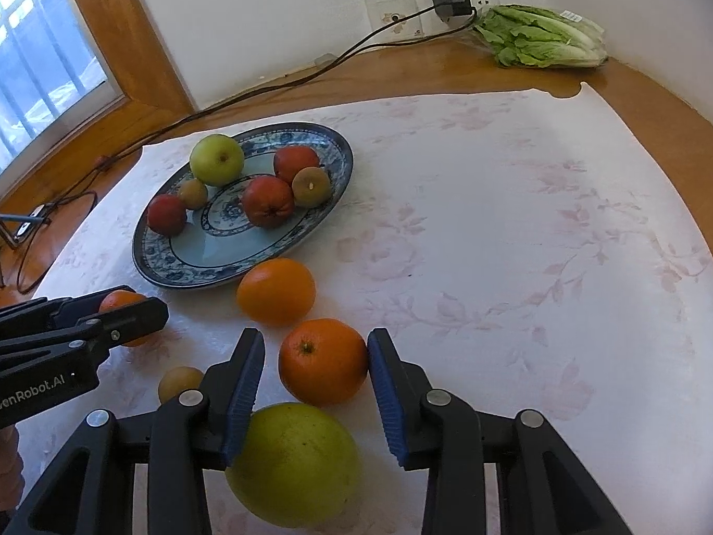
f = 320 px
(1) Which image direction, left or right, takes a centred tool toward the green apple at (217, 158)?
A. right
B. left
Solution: B
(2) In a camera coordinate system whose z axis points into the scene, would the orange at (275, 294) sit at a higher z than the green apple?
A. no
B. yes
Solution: A
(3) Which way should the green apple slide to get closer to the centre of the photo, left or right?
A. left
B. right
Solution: B
